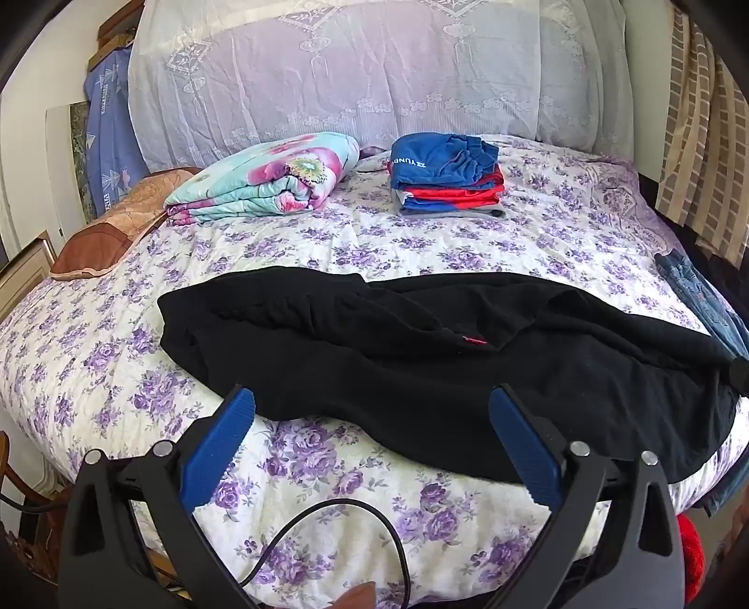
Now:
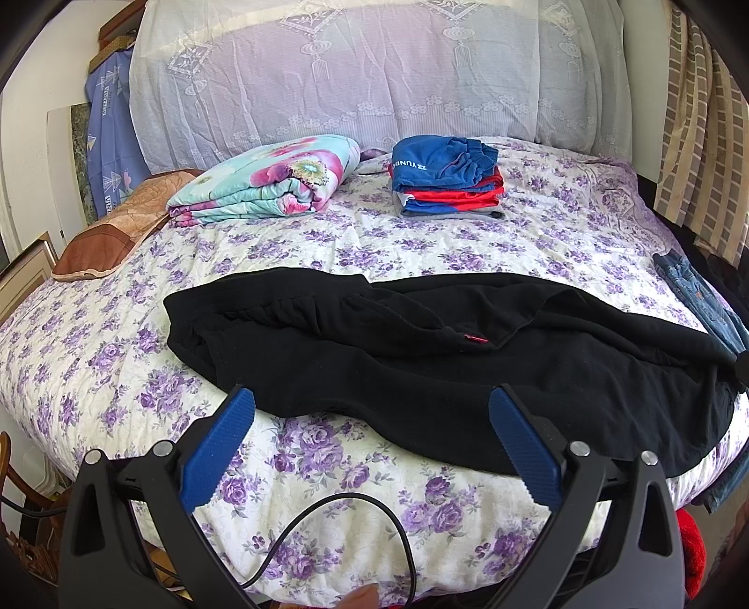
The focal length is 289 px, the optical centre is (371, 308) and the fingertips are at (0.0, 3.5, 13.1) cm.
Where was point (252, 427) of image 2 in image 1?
[251, 428]
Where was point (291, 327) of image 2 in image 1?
[285, 327]
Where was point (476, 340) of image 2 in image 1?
[474, 342]
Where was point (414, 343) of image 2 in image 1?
[411, 344]
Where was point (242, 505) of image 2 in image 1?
[234, 509]
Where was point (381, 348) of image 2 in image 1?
[377, 349]
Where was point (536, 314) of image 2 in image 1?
[537, 314]
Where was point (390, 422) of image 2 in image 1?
[385, 426]
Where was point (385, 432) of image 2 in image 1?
[380, 436]
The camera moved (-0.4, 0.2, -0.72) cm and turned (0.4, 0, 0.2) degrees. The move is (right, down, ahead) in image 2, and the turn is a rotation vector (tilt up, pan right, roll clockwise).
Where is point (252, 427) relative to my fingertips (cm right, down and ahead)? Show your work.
Match in image 1: (251, 428)
Lens distortion: too large to triangulate
Estimated depth: about 20.4 cm
Right of the camera: about -9.6 cm
Down from the camera: about 9.6 cm
Offset = (right, down, depth) - fingertips = (-9.6, 9.6, 20.4) - (0.0, 3.5, 13.1) = (-9.6, 6.1, 7.3) cm
If I closed now, would that point be between the fingertips? no
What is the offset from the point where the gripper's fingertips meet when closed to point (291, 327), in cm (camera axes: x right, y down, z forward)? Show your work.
Match in image 1: (285, 327)
Lens distortion: small
Without the rotation = (285, 327) rotated by (-0.4, 0, -0.2) degrees = (285, 329)
Shift in x = 285 - 291 = -6 px, too small to triangulate
Estimated depth: about 28.4 cm
Right of the camera: about -8.1 cm
Down from the camera: about 1.9 cm
Offset = (right, down, depth) - fingertips = (-8.1, 1.9, 28.4) - (0.0, 3.5, 13.1) = (-8.1, -1.6, 15.3) cm
If I closed now, would that point be between the fingertips? no
